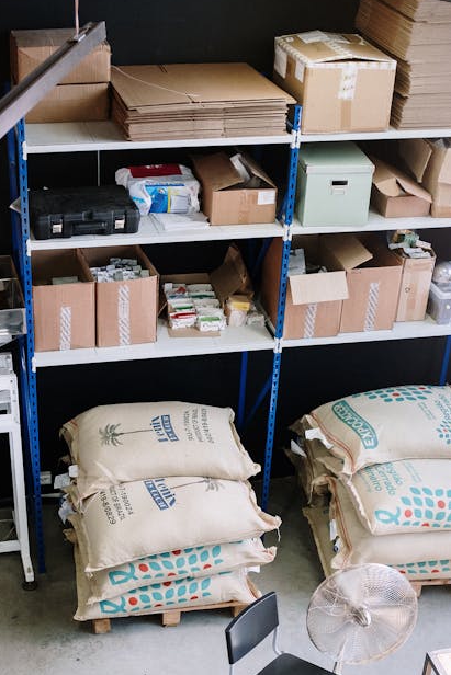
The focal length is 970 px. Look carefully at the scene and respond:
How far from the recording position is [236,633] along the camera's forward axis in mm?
3933

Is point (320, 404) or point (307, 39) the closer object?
point (307, 39)

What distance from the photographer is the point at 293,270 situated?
5156 millimetres

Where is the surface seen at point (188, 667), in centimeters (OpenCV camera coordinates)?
(-18, 161, 473)

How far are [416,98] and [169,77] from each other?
47.1 inches

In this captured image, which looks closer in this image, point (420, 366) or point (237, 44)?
point (237, 44)

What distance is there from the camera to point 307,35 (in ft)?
15.9

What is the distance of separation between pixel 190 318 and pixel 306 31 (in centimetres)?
160

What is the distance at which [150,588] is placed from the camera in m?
4.78

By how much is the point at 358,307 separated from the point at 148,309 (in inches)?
44.2

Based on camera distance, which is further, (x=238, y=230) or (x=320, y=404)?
(x=320, y=404)

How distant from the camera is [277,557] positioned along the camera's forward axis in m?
5.44

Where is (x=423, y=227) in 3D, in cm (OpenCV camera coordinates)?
(102, -57, 500)

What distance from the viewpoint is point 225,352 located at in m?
5.31

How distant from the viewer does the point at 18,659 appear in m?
4.73

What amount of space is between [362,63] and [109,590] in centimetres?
278

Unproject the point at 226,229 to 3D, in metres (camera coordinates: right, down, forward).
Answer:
(0.01, -0.53, 4.77)

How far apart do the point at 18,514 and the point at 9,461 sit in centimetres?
62

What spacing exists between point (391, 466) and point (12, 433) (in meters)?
1.95

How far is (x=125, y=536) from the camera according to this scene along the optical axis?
183 inches

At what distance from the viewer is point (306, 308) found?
5.07 meters
